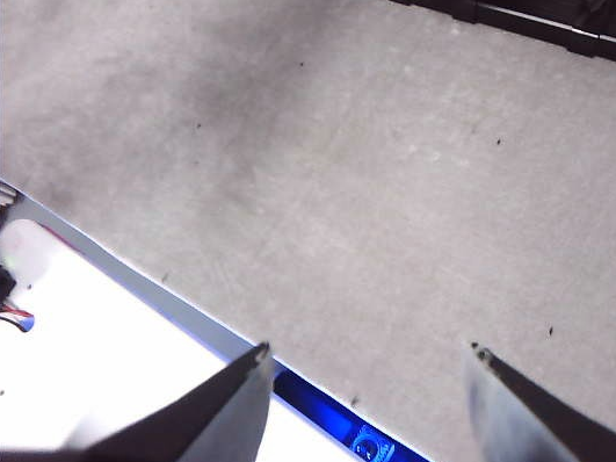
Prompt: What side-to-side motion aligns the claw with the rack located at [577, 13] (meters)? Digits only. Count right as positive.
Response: +0.174

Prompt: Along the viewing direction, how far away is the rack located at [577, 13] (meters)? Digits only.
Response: 0.454

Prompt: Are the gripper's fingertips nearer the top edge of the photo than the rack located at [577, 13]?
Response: no

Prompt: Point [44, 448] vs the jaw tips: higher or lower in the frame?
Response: lower

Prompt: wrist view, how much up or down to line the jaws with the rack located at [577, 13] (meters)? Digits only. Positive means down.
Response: -0.103

